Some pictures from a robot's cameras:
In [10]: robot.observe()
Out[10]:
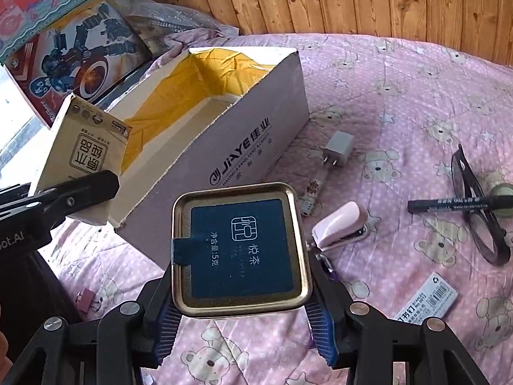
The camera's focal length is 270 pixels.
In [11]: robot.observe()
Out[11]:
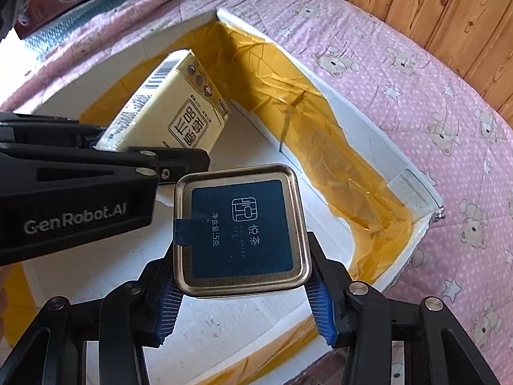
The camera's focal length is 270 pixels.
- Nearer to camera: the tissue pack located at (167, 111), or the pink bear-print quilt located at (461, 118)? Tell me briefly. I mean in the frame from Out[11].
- The tissue pack, I think.
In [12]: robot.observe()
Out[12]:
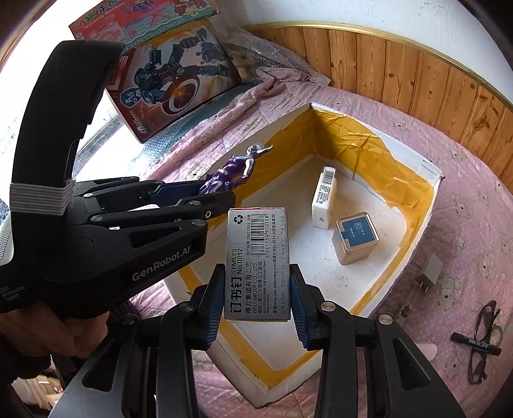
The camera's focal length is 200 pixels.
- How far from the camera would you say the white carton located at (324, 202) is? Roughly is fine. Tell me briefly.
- Maybe 245 mm.
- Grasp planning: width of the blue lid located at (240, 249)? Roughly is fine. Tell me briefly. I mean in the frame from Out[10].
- Something like 47 mm.
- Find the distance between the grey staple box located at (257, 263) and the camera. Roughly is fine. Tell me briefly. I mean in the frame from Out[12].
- Around 111 mm.
